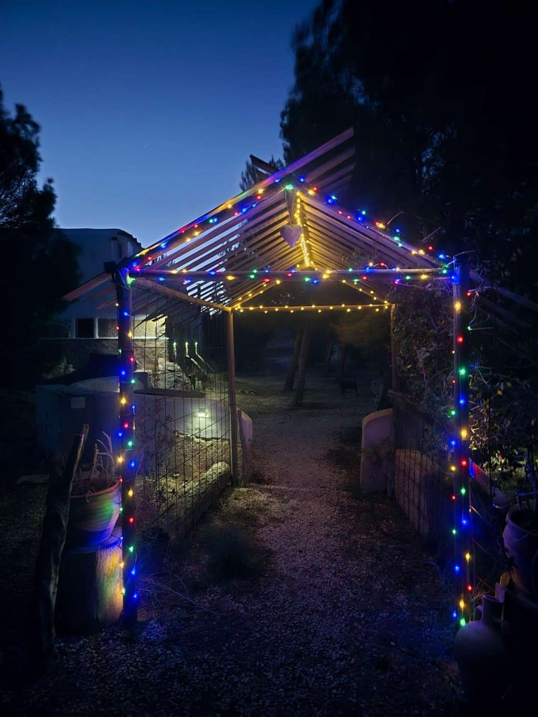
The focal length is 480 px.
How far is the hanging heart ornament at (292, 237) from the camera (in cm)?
398.0
